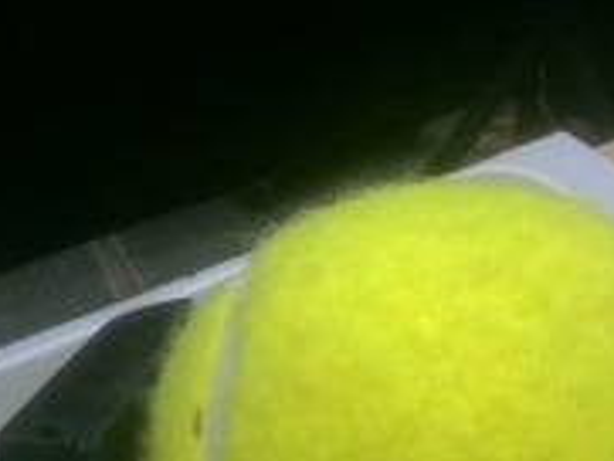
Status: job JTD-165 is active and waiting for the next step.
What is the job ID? JTD-165
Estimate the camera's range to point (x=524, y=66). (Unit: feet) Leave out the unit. 4.7
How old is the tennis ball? I can't tell its age from a photo.
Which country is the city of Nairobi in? Nairobi is in Kenya.
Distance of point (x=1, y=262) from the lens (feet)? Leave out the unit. 4.1
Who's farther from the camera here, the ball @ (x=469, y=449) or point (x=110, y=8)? point (x=110, y=8)
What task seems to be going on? Possibly gripping a tennis ball
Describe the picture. A fuzzy yellow tennis ball fills much of a close-up view, with a dark gripper-like part at the lower left, a pale surface behind it and a dark background.
